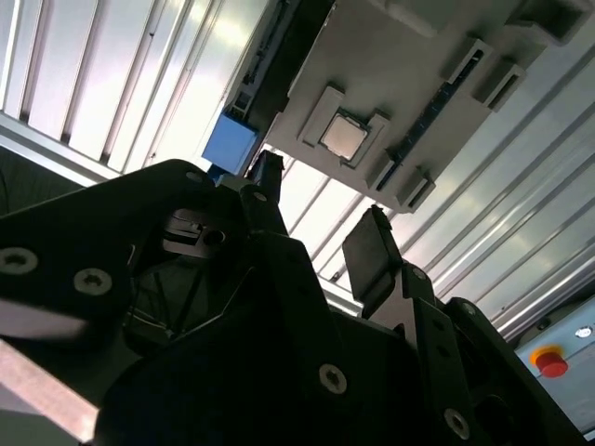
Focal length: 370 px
Of the surface at (x=494, y=220) and the surface at (x=509, y=330), the one sitting further away is the surface at (x=509, y=330).
Of the surface at (x=100, y=347) and the surface at (x=569, y=116), the one sitting further away is the surface at (x=569, y=116).
Of the surface at (x=112, y=321) and the surface at (x=530, y=216), the one sitting further away is the surface at (x=530, y=216).
The surface at (x=56, y=128) sits 35.6 cm from the camera.
As the crow flies, the surface at (x=494, y=220) to the surface at (x=530, y=216) is 3.6 cm.
